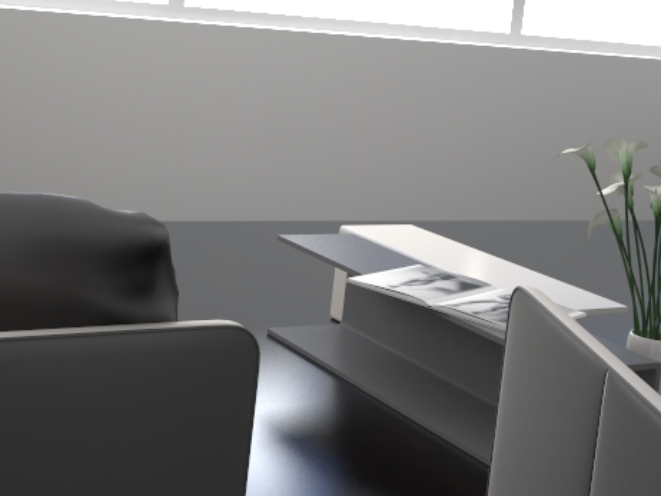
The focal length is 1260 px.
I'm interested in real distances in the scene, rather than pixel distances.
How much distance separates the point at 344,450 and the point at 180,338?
1.55 metres

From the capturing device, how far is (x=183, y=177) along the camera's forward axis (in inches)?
216

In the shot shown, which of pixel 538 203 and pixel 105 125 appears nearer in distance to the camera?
pixel 105 125

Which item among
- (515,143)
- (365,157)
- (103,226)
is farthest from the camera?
(515,143)

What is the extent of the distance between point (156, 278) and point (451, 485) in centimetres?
160

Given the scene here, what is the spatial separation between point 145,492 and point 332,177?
13.8 feet

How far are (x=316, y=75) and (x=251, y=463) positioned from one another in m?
2.95

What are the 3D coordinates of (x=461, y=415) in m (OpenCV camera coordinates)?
(0.34, 0.43, 3.54)

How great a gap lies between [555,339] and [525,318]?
0.51ft

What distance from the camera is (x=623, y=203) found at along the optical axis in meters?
6.92

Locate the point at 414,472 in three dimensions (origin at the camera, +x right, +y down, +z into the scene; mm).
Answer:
(190, 518, 3151)

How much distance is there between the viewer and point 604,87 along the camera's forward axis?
667 centimetres

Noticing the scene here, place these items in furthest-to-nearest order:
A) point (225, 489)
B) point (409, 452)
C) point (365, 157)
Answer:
point (365, 157), point (409, 452), point (225, 489)

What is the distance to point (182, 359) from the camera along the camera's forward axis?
1.74 meters

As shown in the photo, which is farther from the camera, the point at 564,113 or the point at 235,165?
the point at 564,113

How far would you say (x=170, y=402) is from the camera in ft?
5.72

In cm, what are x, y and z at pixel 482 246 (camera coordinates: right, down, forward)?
(67, -2, 582)

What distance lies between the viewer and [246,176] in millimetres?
5651

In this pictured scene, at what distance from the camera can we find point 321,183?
5.87 meters

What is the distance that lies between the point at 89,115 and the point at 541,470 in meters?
3.50

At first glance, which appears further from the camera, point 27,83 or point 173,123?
point 173,123

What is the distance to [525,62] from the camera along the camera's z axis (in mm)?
6347

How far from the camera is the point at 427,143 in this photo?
6142 mm
